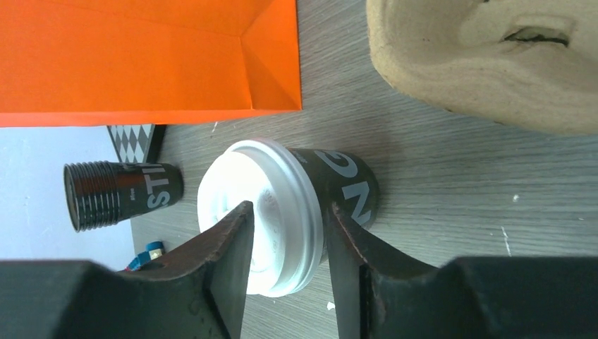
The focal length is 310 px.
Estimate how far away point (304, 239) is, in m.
0.142
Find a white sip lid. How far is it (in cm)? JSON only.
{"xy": [256, 174], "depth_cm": 15.1}
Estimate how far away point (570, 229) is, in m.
0.145
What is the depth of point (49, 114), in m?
0.152
